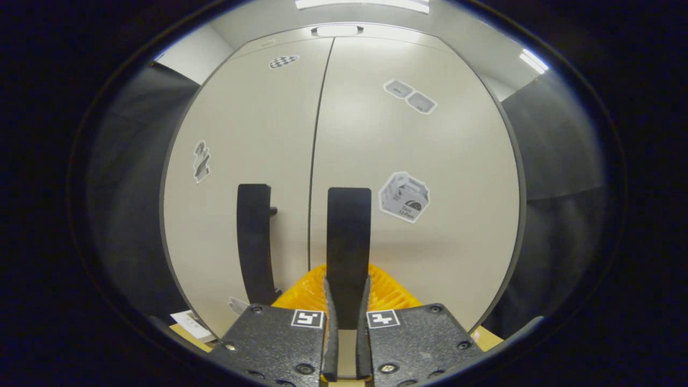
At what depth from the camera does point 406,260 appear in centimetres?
14.4

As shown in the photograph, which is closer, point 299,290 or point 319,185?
point 299,290

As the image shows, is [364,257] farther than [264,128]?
No

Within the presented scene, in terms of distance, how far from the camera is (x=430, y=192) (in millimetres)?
146

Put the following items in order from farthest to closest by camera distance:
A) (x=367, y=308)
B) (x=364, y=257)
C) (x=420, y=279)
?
(x=420, y=279)
(x=364, y=257)
(x=367, y=308)

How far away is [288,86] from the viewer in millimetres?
162

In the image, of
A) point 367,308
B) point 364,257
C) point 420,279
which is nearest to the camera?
point 367,308

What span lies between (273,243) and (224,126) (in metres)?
0.17

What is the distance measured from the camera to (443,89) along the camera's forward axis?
15.3 cm

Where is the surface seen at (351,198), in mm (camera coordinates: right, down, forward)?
(4, 0, 109)

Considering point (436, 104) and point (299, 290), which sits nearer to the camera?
point (299, 290)

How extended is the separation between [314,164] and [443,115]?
0.16 metres

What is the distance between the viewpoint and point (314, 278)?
0.11 meters

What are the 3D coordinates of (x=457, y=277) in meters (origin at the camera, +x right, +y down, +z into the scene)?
(0.123, 0.099, 0.140)

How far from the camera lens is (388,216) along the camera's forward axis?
0.15 meters

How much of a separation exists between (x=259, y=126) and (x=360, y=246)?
0.561 feet

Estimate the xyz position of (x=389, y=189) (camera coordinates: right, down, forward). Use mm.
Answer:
(40, -8, 148)

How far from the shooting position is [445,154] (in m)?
0.15

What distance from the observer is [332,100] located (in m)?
0.16

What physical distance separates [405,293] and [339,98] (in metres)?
0.20

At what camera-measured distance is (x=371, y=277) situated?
0.345ft

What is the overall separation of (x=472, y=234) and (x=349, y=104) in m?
0.20

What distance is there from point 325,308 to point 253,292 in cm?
8.0
